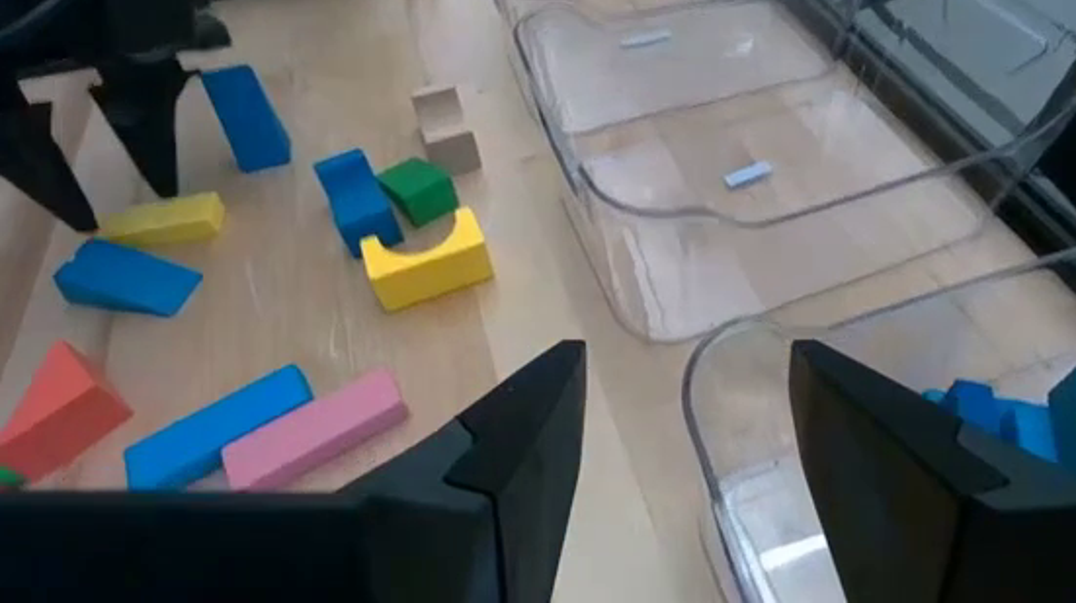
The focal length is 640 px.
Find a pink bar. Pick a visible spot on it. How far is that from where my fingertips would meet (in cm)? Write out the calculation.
Where the fingertips would meet: pixel (692, 361), depth: about 10.9 cm
Pink bar: pixel (313, 428), depth: about 27.9 cm
Forward = object depth - fingertip depth = 27.9 - 10.9 = 17.0 cm
Right of the fingertips: about -15.1 cm
Down from the fingertips: about 5.9 cm
Total distance = sqrt(forward^2 + right^2 + down^2) = sqrt(17.0^2 + (-15.1)^2 + 5.9^2) = 23.5 cm
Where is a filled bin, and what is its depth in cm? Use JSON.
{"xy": [881, 340], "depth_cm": 31.7}
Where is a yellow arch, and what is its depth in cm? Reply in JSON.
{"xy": [434, 260], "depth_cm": 32.3}
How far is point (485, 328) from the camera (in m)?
0.327
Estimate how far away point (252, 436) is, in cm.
27.7
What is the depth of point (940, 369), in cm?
30.5
